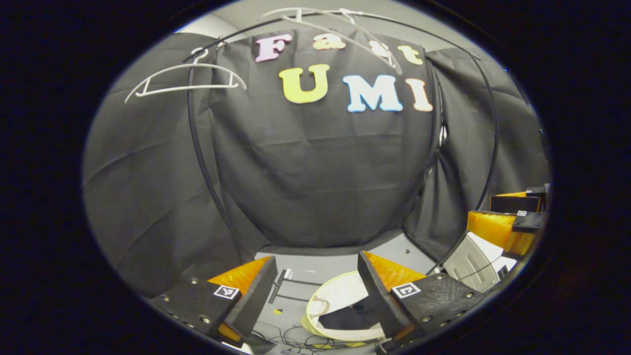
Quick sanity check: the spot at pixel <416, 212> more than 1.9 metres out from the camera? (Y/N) N
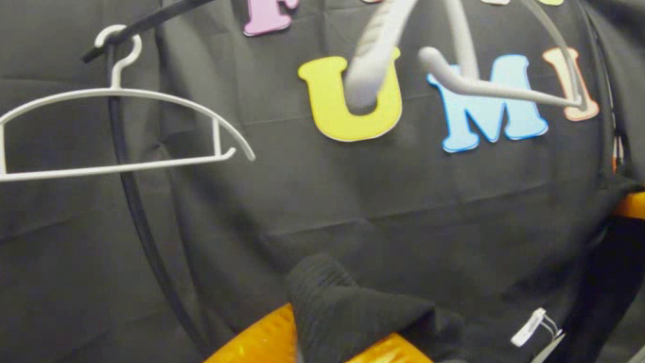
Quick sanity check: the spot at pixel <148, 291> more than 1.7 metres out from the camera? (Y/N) N
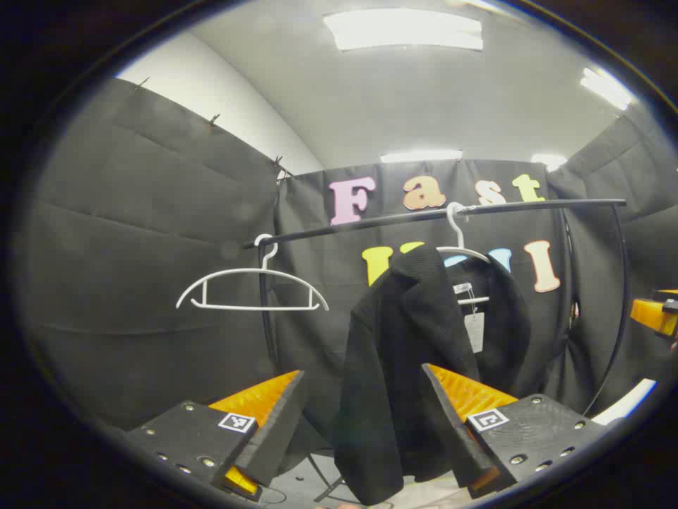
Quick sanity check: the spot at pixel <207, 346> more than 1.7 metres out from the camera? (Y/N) N
